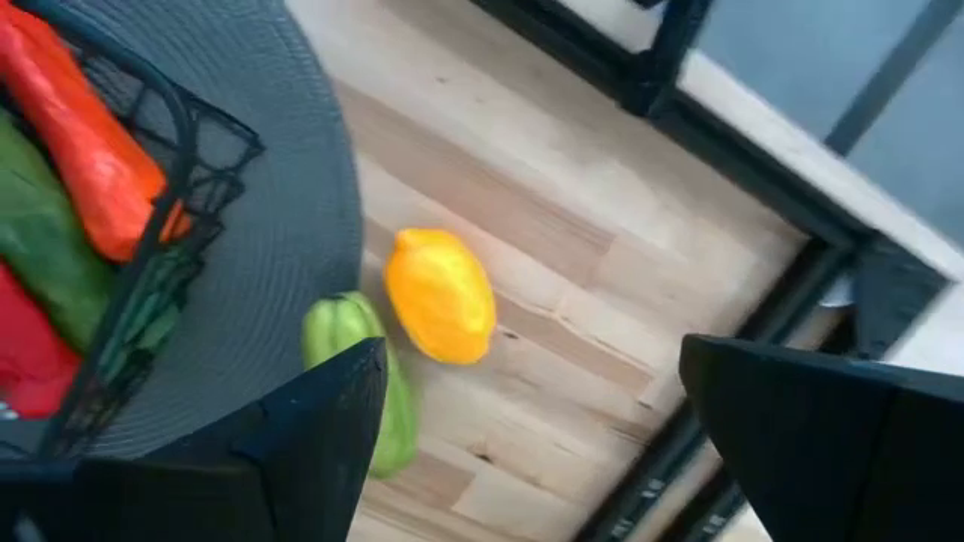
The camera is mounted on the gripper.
If a tool sits on the left side of the small green vegetable at (x=342, y=322) in the camera's view and pushes it sideways, will the small green vegetable at (x=342, y=322) move away from the gripper?
No
If someone behind the camera can't find the green pepper at (x=62, y=271), should I say check to the right or left of the small green vegetable at (x=342, y=322)?
Left
For a person standing where the camera is and facing the same way, which hand, left or right, is farther from the green pepper at (x=62, y=271)?
Right
